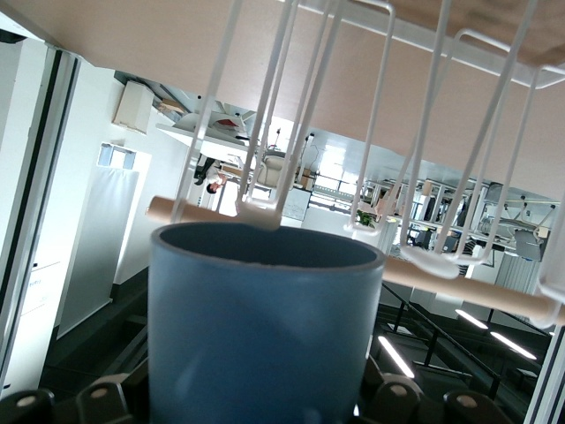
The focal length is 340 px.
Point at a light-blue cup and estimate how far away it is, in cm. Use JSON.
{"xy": [261, 315], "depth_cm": 8.5}
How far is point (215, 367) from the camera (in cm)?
8.9
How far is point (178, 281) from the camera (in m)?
0.090
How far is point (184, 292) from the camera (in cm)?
8.9
